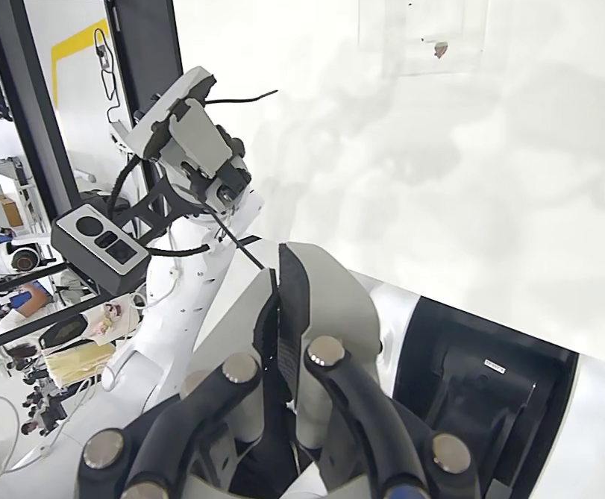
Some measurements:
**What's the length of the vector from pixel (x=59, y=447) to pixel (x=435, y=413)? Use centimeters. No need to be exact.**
72 cm.

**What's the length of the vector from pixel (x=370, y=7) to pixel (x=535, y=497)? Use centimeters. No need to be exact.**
83 cm.

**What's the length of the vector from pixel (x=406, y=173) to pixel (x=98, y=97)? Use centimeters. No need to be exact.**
229 cm.

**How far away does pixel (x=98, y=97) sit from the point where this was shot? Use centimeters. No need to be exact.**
205 cm.

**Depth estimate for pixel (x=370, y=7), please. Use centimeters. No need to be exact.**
33 cm.

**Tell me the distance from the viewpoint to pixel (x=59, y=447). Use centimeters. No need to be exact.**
40 cm.

